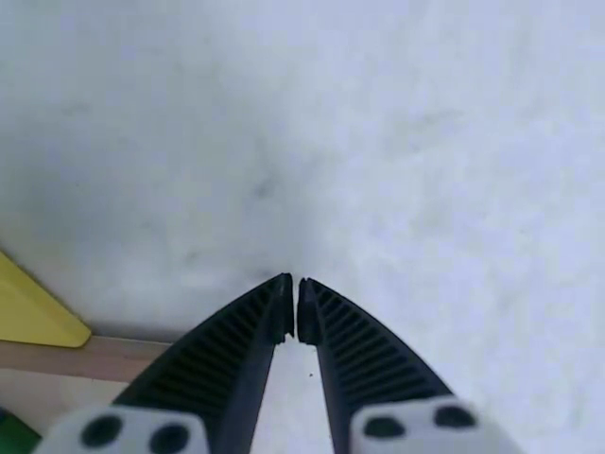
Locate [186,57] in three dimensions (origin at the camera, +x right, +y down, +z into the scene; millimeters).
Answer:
(-32, -47, 125)

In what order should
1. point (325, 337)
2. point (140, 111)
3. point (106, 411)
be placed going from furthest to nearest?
point (140, 111) > point (325, 337) > point (106, 411)

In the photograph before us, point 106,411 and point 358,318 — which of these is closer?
point 106,411

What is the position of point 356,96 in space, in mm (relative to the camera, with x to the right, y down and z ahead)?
(17, -35, 123)

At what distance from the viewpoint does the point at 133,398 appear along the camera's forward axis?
0.082 m

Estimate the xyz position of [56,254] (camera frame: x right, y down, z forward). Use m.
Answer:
(-0.082, 0.012, 0.147)

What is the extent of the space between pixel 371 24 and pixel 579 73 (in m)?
0.058

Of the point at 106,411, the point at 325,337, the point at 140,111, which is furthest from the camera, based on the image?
the point at 140,111

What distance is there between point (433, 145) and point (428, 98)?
1.3cm

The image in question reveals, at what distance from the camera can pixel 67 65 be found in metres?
0.129

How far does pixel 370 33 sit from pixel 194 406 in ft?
0.329

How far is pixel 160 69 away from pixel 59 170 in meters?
0.047

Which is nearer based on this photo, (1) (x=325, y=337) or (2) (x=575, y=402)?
(1) (x=325, y=337)

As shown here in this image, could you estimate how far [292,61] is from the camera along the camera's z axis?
0.123 meters

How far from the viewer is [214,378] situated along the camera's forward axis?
0.088 metres

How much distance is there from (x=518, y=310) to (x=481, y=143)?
0.057 metres

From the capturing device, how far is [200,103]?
129 millimetres

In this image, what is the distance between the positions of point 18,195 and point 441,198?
0.135 meters

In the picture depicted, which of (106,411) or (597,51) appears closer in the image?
(106,411)

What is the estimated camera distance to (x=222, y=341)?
0.099 m

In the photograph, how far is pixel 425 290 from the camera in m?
0.141

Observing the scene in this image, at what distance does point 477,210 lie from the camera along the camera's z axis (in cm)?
13.1

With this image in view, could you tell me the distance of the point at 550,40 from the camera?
11.3 cm
